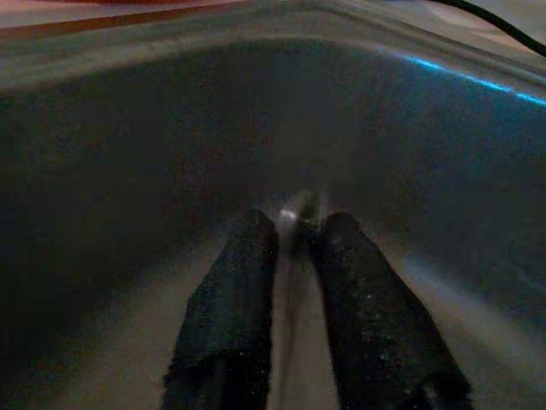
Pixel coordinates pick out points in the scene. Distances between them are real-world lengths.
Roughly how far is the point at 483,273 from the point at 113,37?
0.293 m

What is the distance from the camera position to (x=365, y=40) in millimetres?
233

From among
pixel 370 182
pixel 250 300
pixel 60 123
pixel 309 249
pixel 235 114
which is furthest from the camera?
pixel 370 182

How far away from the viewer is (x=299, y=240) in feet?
0.334

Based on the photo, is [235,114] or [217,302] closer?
[217,302]

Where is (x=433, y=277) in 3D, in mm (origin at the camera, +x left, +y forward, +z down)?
(-134, 280, 63)

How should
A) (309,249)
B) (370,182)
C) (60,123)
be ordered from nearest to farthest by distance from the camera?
(309,249) → (60,123) → (370,182)

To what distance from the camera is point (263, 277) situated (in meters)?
0.068

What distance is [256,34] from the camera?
0.691 feet

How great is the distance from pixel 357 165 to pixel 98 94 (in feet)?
0.606

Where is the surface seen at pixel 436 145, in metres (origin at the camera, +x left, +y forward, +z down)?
(-0.115, 0.238, -0.039)

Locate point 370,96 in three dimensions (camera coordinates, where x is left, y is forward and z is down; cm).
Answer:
(-6.9, 23.9, -7.3)

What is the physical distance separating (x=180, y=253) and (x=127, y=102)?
0.114m

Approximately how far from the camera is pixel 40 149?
0.460 feet

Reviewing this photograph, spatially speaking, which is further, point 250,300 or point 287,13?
point 287,13

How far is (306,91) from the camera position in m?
0.234

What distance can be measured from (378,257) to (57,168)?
0.141 m

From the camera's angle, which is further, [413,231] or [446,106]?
[413,231]

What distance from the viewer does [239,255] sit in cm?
7.2

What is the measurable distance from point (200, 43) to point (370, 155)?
0.145 meters

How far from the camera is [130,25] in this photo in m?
0.182

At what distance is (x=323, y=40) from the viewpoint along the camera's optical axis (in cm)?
22.6

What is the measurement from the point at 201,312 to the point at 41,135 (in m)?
0.120
